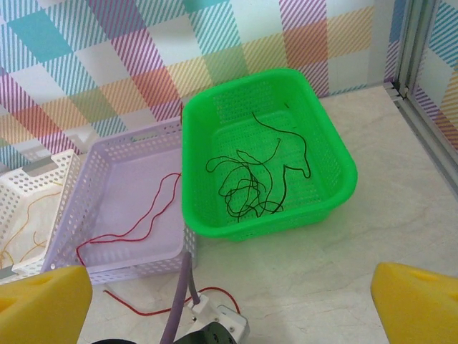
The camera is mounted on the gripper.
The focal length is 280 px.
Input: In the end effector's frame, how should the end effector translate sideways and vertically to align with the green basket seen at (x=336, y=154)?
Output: right 16.6 cm and down 9.1 cm
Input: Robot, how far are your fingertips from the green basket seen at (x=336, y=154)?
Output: 37.9 cm
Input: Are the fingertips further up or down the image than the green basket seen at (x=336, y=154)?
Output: down
